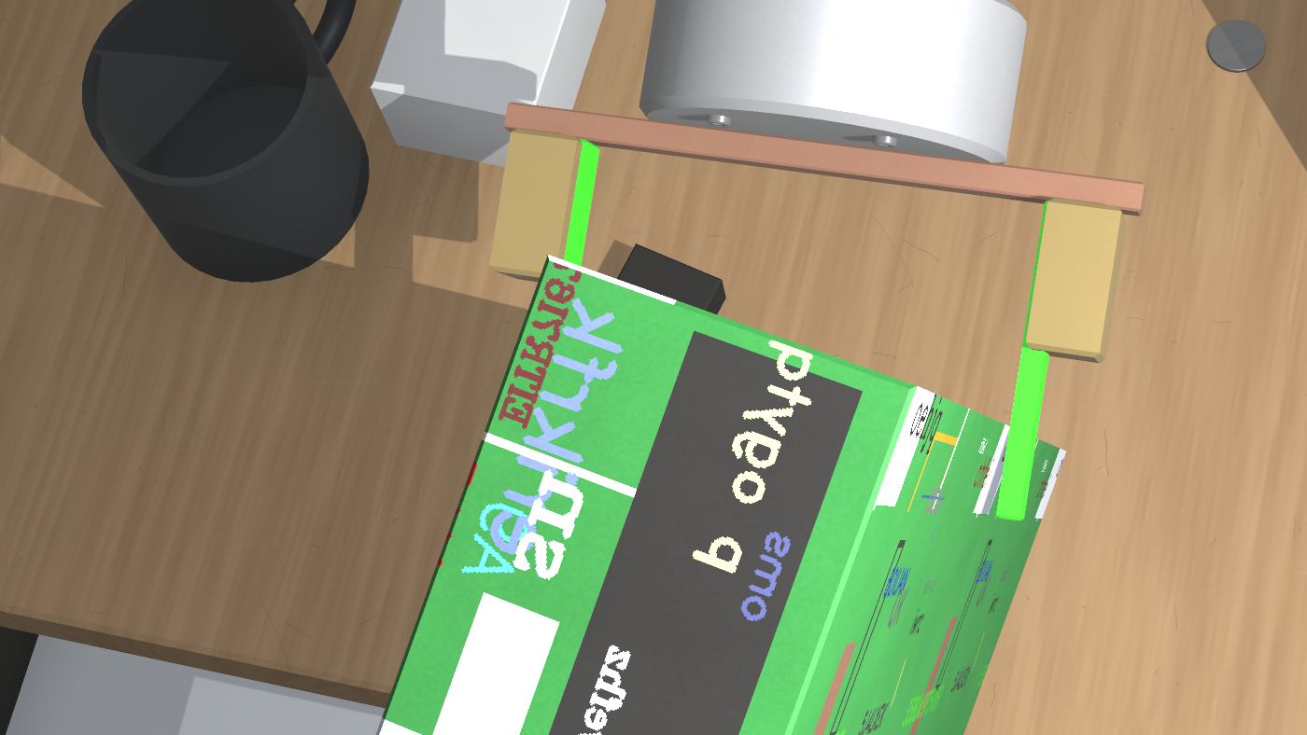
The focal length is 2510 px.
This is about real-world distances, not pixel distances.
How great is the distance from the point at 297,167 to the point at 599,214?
0.109 meters

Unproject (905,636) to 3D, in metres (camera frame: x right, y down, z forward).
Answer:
(0.046, 0.049, 0.460)

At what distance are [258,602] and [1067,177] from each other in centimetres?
40.3

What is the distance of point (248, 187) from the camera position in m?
0.808

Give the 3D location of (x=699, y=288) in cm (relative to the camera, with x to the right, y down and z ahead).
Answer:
(1.5, -2.6, 83.1)

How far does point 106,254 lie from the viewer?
2.890ft

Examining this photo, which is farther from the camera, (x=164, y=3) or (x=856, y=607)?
(x=164, y=3)

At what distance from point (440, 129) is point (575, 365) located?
1.603 ft

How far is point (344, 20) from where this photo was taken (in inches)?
34.50

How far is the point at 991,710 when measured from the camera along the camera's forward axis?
2.575 ft

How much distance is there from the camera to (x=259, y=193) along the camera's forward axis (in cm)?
81.4

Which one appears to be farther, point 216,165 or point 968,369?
point 216,165

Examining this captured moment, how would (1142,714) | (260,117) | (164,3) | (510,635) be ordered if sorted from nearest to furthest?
(510,635) → (1142,714) → (164,3) → (260,117)

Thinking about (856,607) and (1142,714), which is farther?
(1142,714)

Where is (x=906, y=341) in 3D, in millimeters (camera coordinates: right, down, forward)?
(84, -9, 834)

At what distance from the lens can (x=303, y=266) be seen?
2.848 feet

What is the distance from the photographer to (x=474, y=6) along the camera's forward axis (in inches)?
33.43

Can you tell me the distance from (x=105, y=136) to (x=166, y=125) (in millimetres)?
67

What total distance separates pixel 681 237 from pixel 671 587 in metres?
0.488

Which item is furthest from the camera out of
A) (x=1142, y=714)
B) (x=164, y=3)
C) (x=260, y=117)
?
(x=260, y=117)

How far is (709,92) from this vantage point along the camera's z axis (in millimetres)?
493

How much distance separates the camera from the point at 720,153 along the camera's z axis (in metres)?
0.522

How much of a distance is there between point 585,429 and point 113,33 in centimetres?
49.0
